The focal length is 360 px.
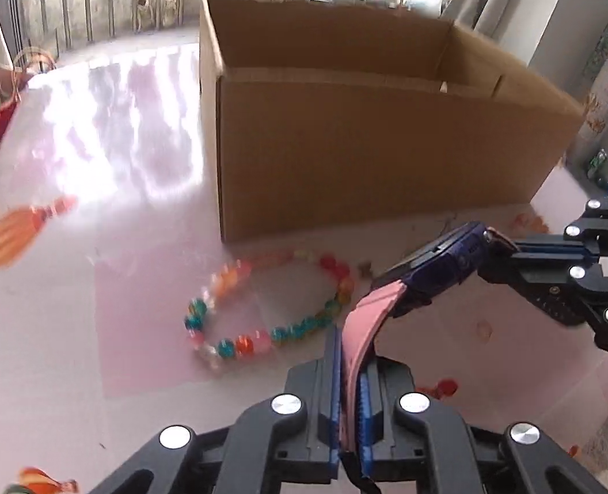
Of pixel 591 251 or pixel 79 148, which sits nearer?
pixel 591 251

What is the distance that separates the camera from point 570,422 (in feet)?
0.60

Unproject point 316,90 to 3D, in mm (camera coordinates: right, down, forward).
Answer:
(5, -78, 165)

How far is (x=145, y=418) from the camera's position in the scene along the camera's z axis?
16.7 centimetres

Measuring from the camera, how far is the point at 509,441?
0.06 metres

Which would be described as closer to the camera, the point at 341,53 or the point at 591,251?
the point at 591,251

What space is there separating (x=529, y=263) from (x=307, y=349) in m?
0.14

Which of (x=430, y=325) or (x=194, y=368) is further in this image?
(x=430, y=325)

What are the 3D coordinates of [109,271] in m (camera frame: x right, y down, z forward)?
(-0.139, 0.017, 0.224)

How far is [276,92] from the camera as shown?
16.0 centimetres

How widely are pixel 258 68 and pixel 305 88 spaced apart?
0.24m

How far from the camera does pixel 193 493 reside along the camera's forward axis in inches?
2.58

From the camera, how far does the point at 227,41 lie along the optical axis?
323 millimetres

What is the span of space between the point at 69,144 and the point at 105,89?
0.12 m

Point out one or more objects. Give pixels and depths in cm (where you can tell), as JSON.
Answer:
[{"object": "watch", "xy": [434, 266], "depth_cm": 11.5}, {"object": "colourful bead bracelet", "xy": [267, 318]}, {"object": "open brown cardboard box", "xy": [382, 139], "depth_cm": 20.3}]

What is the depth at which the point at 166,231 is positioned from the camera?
0.831ft

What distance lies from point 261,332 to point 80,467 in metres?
0.14

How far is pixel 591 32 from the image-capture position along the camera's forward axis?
3.841 ft
